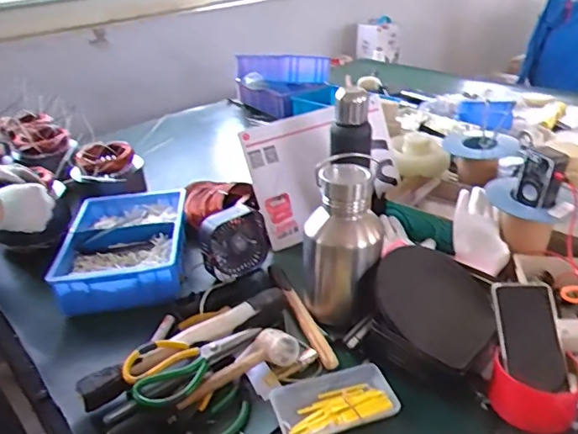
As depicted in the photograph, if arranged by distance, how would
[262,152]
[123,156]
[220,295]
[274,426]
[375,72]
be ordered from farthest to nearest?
[375,72], [123,156], [262,152], [220,295], [274,426]

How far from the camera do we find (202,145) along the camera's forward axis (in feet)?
6.20

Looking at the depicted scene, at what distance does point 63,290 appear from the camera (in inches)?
33.24

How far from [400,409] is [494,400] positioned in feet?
0.40

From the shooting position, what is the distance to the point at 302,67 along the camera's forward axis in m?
1.66

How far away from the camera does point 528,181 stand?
861 millimetres

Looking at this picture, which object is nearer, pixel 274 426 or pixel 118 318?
pixel 274 426

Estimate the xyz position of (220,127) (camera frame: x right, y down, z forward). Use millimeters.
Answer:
(-258, -337, 1908)

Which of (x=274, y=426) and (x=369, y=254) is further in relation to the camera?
(x=369, y=254)

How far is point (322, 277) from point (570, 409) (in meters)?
0.37

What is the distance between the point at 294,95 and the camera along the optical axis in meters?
1.70

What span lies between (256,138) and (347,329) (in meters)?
0.45

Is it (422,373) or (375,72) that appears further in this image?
(375,72)

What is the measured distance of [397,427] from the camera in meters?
0.63

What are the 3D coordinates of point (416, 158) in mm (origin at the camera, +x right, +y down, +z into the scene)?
(288, -132, 1146)

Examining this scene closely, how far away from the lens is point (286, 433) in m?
0.63

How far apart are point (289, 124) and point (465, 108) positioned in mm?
657

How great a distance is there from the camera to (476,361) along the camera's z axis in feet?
2.34

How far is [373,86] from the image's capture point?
76.20 inches

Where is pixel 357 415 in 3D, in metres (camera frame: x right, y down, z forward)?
(0.087, 0.253, 0.646)

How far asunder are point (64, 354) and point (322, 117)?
66.4 cm

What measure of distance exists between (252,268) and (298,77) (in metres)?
0.91

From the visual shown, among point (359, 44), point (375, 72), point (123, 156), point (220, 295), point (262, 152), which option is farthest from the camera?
point (359, 44)
